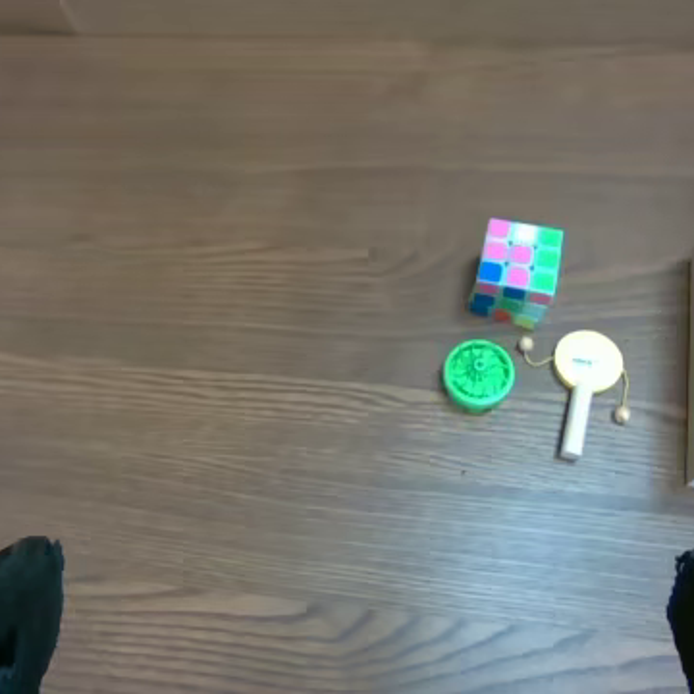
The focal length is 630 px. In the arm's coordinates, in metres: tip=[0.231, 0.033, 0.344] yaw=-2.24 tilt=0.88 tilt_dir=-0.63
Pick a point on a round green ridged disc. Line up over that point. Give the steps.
Round green ridged disc: pixel (477, 374)
Where the gripper would land: (398, 620)
Offset right in the image ≈ 0.060 m
Offset up in the image ≈ 0.166 m
Image right, in the arm's axes = (cos(yaw), sin(yaw)) = (cos(-2.24), sin(-2.24)) = (-0.620, -0.784)
Image up, in the arm's axes = (-sin(yaw), cos(yaw)) = (0.784, -0.620)
Move = offset right * image right + offset up * image up = 0.060 * (-0.620, -0.784) + 0.166 * (0.784, -0.620) = (0.093, -0.150) m
Goal = tip + move = (0.231, 0.033) + (0.093, -0.150) = (0.324, -0.117) m
Length of the move = sqrt(0.093^2 + (-0.150)^2) = 0.176 m
Lined up already (within 0.02 m)? 0.176 >= 0.02, so no
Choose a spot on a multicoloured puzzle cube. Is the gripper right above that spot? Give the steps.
Multicoloured puzzle cube: pixel (519, 259)
Where the gripper would land: (398, 620)
Offset right in the image ≈ 0.092 m
Offset up in the image ≈ 0.242 m
Image right, in the arm's axes = (cos(yaw), sin(yaw)) = (cos(-2.24), sin(-2.24)) = (-0.620, -0.784)
Image up, in the arm's axes = (-sin(yaw), cos(yaw)) = (0.784, -0.620)
Move = offset right * image right + offset up * image up = 0.092 * (-0.620, -0.784) + 0.242 * (0.784, -0.620) = (0.133, -0.222) m
Goal = tip + move = (0.231, 0.033) + (0.133, -0.222) = (0.364, -0.189) m
Length of the move = sqrt(0.133^2 + (-0.222)^2) = 0.259 m
Lined up (within 0.02 m)? 0.259 >= 0.02, so no
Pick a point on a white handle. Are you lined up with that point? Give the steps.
White handle: pixel (581, 398)
Where the gripper would land: (398, 620)
Offset right in the image ≈ 0.136 m
Offset up in the image ≈ 0.151 m
Image right, in the arm's axes = (cos(yaw), sin(yaw)) = (cos(-2.24), sin(-2.24)) = (-0.620, -0.784)
Image up, in the arm's axes = (-sin(yaw), cos(yaw)) = (0.784, -0.620)
Move = offset right * image right + offset up * image up = 0.136 * (-0.620, -0.784) + 0.151 * (0.784, -0.620) = (0.034, -0.200) m
Goal = tip + move = (0.231, 0.033) + (0.034, -0.200) = (0.265, -0.167) m
Length of the move = sqrt(0.034^2 + (-0.200)^2) = 0.203 m
Lined up (within 0.02 m)? 0.203 >= 0.02, so no
